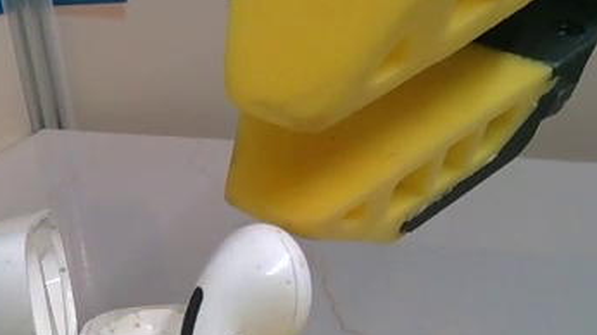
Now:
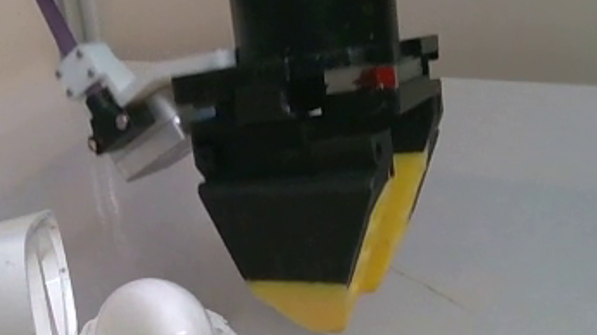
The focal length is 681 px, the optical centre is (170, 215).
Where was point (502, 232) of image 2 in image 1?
[496, 325]
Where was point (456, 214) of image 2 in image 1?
[447, 305]
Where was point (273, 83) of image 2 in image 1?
moved
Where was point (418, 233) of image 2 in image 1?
[411, 327]
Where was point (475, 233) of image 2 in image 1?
[468, 327]
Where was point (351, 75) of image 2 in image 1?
moved
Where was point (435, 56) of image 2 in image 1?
moved
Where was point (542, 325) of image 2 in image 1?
out of view
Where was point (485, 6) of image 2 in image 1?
hidden
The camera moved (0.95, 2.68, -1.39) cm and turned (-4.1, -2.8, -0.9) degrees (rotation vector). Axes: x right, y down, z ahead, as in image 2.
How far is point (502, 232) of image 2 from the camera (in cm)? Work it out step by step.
Same point in image 1: (496, 325)
Lens distortion: small
Corrected for the turn = (496, 325) rotated by (4.1, 2.8, 0.9) degrees = (533, 283)
Shift in y = 283 - 232 = 51 px
Pixels from centre = 283 - 215 = 68 px
Depth = (focal length * move down - pixels from centre * move ahead) / shift = (681 * 2.68 - 68 * (-1.39)) / 51 = (1825.08 - (-94.52)) / 51 = 1919.6 / 51 = 37.6 cm
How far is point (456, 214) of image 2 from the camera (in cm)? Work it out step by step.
Same point in image 1: (447, 305)
Lens distortion: small
Corrected for the turn = (447, 305) rotated by (4.1, 2.8, 0.9) degrees = (483, 262)
Shift in y = 262 - 214 = 48 px
Pixels from centre = 262 - 215 = 47 px
Depth = (focal length * move down - pixels from centre * move ahead) / shift = (681 * 2.68 - 47 * (-1.39)) / 48 = (1825.08 - (-65.33)) / 48 = 1890.41 / 48 = 39.4 cm
